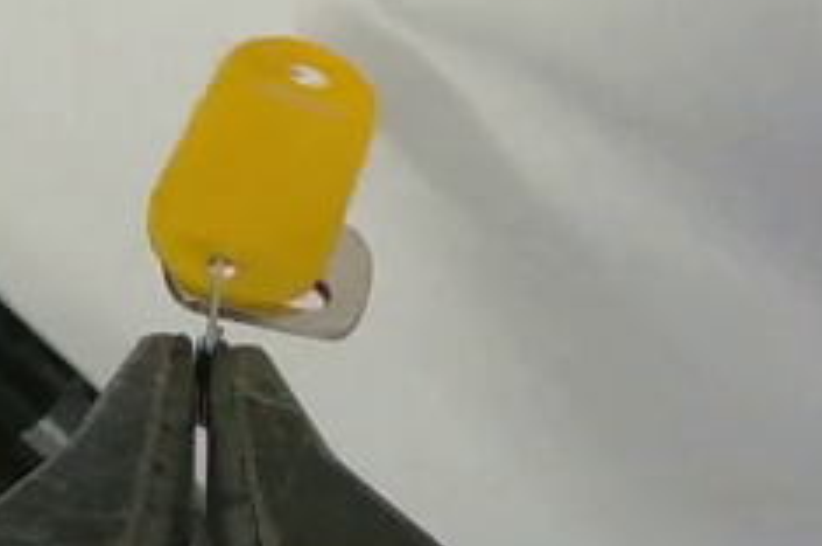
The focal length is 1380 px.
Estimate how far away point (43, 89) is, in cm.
23.3
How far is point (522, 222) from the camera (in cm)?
20.9
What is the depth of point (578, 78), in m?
0.191
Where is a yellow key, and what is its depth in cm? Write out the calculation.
Position in the image: (260, 176)
Opposite edges: (179, 140), (348, 207)
Size in the image = √((348 - 179)² + (207 - 140)²) = 182 px
Real size ≈ 2.2 cm
Distance = focal length · real size / size in the image = 1380 · 2.2 / 182 = 16.7 cm
